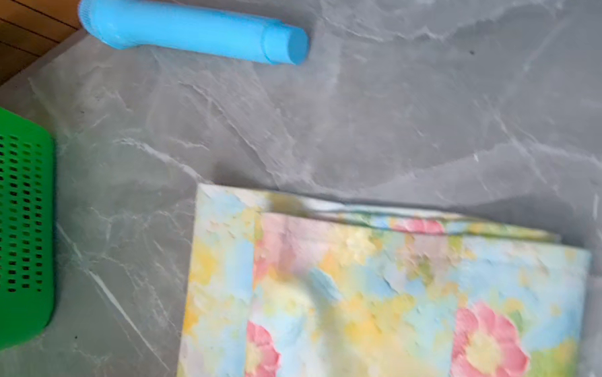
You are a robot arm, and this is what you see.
Which is nearer to us in this shot, the spot at pixel (475, 345) or the spot at pixel (378, 102)? The spot at pixel (475, 345) is closest.
